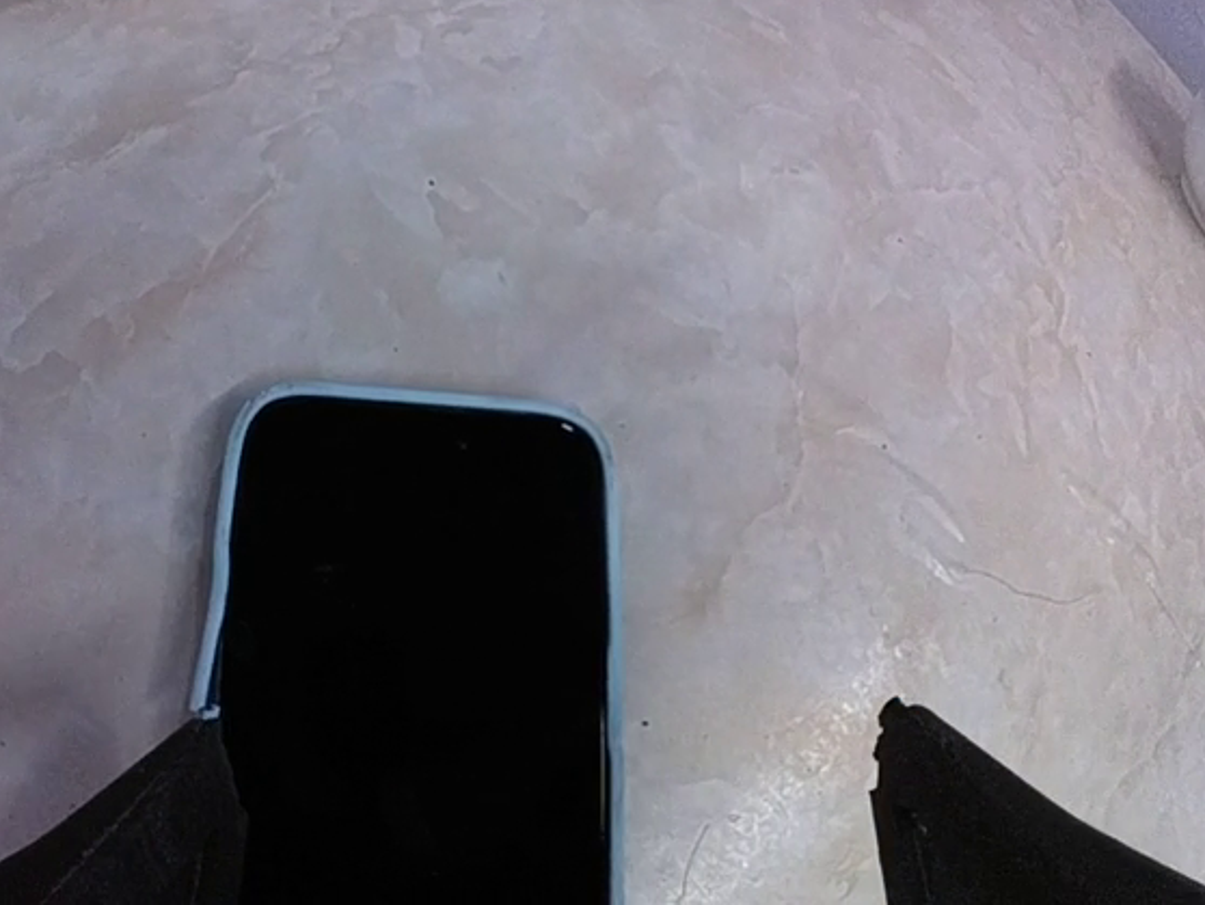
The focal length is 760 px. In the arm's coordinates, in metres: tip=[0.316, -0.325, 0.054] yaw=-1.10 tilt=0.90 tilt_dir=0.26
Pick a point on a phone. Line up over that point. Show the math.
Phone: at (417, 657)
Going straight down, the gripper lands at: (503, 751)
Offset right in the image ≈ -0.016 m
Offset up in the image ≈ 0.017 m
Image right, in the arm's axes = (cos(yaw), sin(yaw)) = (cos(-1.10), sin(-1.10)) = (0.454, -0.891)
Image up, in the arm's axes = (-sin(yaw), cos(yaw)) = (0.891, 0.454)
Move = offset right × image right + offset up × image up = -0.016 × (0.454, -0.891) + 0.017 × (0.891, 0.454) = (0.008, 0.022) m
Goal = tip + move = (0.316, -0.325) + (0.008, 0.022) = (0.324, -0.303) m
Length of the move = √(0.008² + 0.022²) = 0.023 m
Lined up before moving (within 0.02 m)? 0.023 ≥ 0.02, so no
